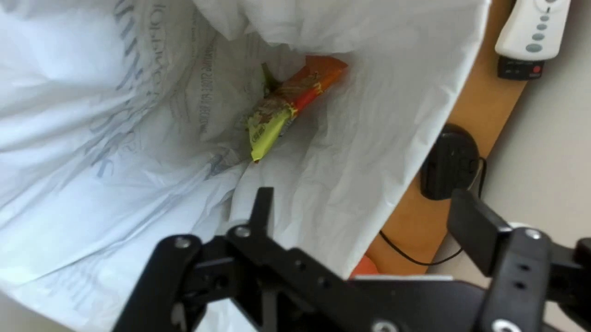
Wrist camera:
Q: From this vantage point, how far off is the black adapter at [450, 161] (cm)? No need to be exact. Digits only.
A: 43
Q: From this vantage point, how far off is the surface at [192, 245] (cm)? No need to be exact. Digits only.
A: 11
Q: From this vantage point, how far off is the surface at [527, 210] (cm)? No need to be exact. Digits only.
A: 43
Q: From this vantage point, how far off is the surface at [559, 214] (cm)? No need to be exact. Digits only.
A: 39
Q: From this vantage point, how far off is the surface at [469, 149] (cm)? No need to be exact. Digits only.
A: 43
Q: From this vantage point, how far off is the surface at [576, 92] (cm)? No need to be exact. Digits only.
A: 38
